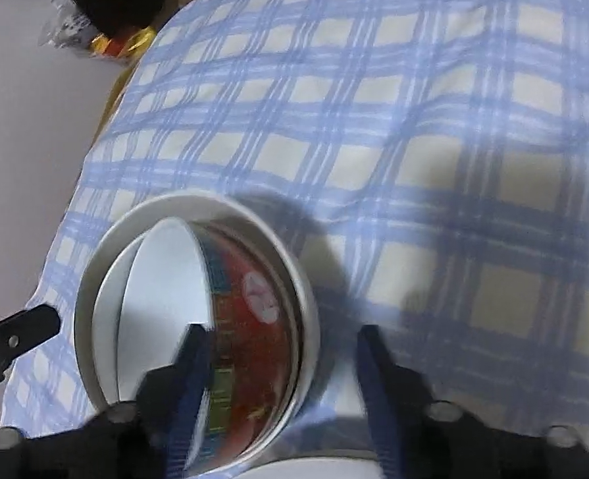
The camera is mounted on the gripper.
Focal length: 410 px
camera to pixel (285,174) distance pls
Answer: about 23.9 centimetres
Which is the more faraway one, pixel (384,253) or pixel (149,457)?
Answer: pixel (384,253)
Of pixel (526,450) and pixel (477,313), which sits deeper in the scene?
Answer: pixel (477,313)
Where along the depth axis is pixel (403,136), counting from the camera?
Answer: about 20.6 centimetres
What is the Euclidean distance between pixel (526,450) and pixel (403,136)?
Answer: about 17.1 centimetres
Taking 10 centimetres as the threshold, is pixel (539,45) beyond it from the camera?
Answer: yes
